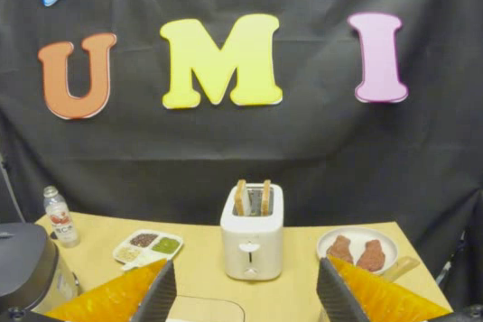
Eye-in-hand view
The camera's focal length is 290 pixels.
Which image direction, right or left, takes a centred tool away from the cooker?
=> right
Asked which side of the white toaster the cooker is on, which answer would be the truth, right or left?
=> left
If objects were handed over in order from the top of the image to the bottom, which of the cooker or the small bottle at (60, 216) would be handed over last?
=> the cooker
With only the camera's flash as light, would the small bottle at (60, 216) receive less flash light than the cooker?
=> yes
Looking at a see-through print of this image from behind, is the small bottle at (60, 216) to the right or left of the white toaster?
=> right
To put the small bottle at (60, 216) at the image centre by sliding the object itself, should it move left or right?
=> right
